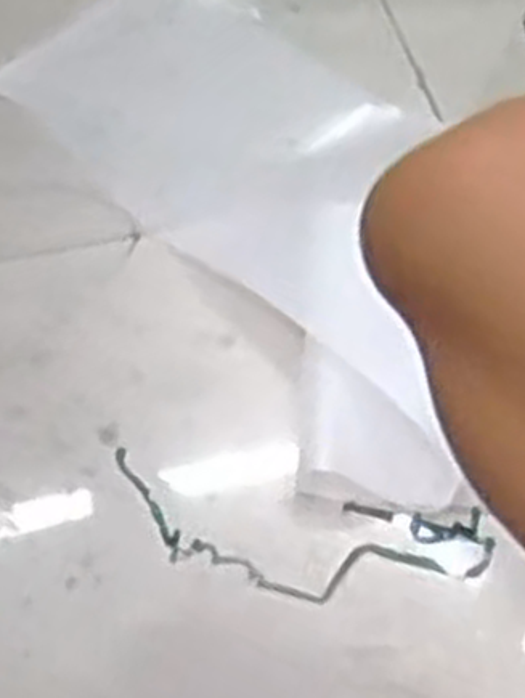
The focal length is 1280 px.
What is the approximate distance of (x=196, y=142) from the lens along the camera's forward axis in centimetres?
92.7

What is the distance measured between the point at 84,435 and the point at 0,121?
285 mm

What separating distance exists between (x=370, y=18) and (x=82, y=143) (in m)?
0.259

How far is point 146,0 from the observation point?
3.284ft

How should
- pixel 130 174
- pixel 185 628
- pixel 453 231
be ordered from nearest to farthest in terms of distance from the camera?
pixel 453 231 → pixel 185 628 → pixel 130 174

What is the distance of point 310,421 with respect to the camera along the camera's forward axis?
76.9cm

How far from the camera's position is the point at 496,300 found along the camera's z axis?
0.435 meters

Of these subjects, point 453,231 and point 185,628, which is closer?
point 453,231

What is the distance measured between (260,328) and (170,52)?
280 mm

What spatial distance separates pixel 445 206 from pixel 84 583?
0.370m

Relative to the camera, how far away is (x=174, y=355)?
81.0cm

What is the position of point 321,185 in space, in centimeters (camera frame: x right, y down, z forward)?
(4.1, -11.2, 87.6)

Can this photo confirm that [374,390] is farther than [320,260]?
No

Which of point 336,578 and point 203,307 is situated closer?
point 336,578

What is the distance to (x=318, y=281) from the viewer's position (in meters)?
0.807

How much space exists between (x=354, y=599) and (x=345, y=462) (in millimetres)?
75

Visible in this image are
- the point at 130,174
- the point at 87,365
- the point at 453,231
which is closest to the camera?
the point at 453,231

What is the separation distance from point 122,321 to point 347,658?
0.841 feet

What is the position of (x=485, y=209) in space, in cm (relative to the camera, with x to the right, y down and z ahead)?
(7.5, -4.7, 43.5)

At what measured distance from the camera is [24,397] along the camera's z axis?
799 mm

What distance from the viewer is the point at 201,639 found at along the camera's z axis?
0.705m

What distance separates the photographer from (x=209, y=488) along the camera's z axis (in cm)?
76.1

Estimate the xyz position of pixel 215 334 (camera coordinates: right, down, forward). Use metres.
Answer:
(-0.030, -0.010, 0.814)
